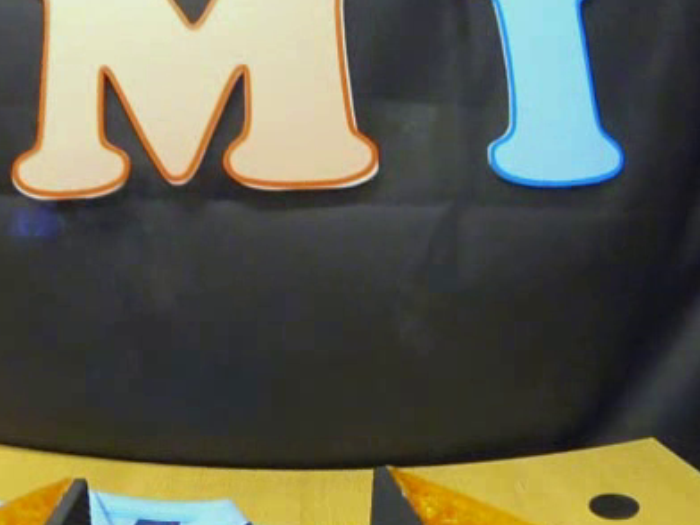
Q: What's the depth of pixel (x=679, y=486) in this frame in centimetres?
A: It's 52.2 cm away.
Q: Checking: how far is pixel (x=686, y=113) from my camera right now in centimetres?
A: Roughly 63.3 cm from the viewpoint.
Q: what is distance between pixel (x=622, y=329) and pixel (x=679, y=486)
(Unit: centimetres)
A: Around 23.2 cm.
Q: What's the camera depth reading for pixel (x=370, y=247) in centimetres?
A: Looks like 56.2 cm.
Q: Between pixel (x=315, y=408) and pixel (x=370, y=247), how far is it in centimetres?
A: It comes to 19.9 cm.
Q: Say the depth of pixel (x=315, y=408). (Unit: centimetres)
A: It's 58.5 cm away.
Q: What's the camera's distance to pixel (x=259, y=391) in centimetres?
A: Looks like 57.1 cm.
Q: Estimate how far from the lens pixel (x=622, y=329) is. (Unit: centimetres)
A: Maybe 64.8 cm.
